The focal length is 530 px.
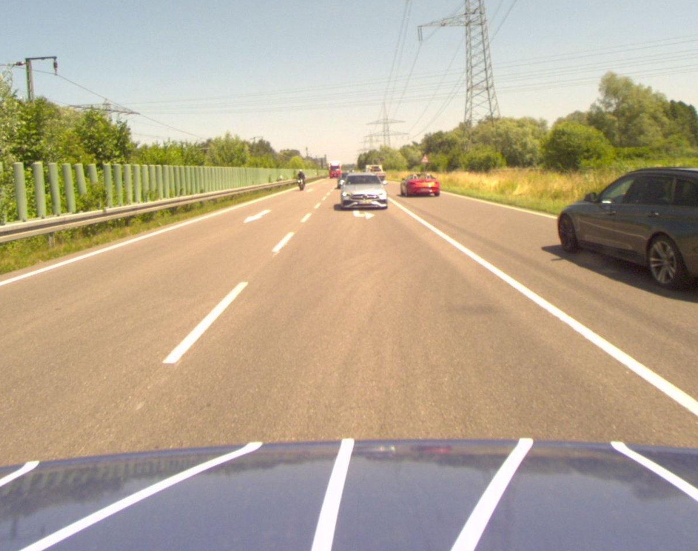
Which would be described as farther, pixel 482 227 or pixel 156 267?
pixel 482 227

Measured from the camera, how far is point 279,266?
9.47 meters

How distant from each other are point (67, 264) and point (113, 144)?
36.5ft

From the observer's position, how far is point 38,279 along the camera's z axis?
29.6 ft

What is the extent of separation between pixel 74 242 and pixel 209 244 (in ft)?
11.2

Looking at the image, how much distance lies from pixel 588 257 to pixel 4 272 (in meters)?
10.3

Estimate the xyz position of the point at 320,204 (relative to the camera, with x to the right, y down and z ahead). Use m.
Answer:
(-1.33, -3.38, 24.64)

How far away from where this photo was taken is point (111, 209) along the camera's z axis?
14.7 metres

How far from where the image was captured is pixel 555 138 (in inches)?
1543

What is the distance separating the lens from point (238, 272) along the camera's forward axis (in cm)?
905

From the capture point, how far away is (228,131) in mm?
44717

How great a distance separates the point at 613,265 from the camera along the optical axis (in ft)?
24.5

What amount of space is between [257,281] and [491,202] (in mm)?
16874

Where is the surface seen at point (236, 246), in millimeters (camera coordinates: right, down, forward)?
(-2554, -704, 12078)

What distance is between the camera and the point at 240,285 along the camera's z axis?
7915 millimetres

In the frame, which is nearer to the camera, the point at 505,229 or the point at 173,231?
the point at 505,229

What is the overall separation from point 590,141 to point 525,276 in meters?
33.2

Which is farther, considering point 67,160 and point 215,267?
point 67,160

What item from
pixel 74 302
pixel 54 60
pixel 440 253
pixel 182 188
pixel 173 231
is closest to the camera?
pixel 74 302

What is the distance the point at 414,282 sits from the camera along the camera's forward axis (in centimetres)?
779

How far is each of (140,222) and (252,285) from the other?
10.9 meters

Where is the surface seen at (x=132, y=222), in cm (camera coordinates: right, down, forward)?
(-663, -167, 1611)

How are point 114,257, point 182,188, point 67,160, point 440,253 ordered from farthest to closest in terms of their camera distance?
point 182,188, point 67,160, point 114,257, point 440,253
